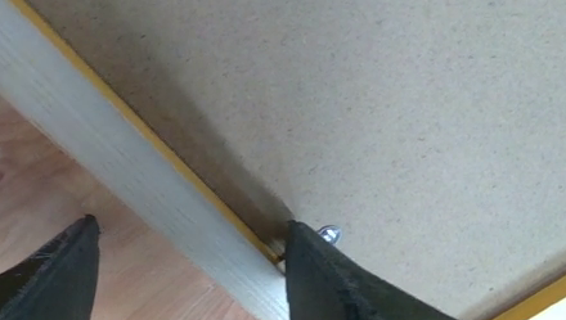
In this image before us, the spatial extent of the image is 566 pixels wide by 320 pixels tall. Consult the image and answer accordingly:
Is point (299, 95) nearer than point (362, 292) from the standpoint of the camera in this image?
No

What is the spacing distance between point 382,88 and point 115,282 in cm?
9.2

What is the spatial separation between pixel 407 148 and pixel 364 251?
3.5cm

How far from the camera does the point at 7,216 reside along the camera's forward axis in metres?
0.136

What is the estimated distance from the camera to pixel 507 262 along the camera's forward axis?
0.632 ft

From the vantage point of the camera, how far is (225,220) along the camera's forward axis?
0.453ft

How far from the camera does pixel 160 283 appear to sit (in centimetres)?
16.4

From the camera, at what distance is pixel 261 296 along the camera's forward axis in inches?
6.19

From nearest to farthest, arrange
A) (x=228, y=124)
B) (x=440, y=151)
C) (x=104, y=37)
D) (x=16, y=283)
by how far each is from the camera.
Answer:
(x=16, y=283) → (x=104, y=37) → (x=228, y=124) → (x=440, y=151)

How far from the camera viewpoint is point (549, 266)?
0.656 ft

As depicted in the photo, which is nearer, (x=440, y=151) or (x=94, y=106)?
(x=94, y=106)

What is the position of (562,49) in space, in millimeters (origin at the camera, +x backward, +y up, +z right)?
(-153, 28, 70)

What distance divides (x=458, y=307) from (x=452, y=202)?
4.7 cm

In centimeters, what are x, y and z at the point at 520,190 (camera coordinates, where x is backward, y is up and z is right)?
(-17.6, -0.9, 6.9)

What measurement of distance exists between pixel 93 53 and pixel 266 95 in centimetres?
4.2

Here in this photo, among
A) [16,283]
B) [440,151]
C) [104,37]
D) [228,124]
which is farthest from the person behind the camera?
[440,151]

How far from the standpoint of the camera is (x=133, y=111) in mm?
124

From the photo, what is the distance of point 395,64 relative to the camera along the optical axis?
0.140 m

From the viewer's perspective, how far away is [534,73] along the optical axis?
15.4cm

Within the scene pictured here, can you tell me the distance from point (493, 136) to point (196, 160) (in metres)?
0.082

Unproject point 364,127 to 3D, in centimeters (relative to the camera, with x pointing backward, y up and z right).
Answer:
(-14.7, 0.8, 2.0)

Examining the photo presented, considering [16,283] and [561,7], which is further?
[561,7]
